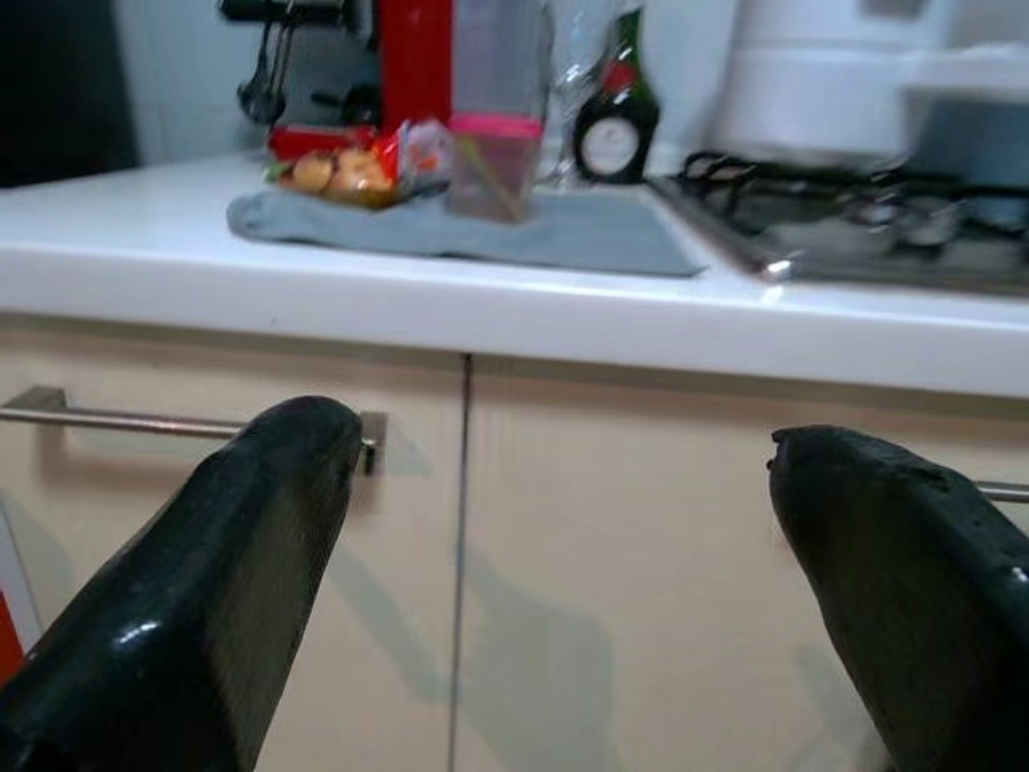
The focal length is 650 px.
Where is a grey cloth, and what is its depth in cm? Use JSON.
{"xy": [576, 232], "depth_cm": 40.4}
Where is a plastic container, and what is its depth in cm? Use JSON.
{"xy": [494, 145], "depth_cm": 41.5}
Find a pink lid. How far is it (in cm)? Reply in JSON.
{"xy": [462, 124], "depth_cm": 41.6}
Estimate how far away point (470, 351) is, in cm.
32.6
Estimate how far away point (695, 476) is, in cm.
35.8
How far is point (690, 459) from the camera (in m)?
0.353
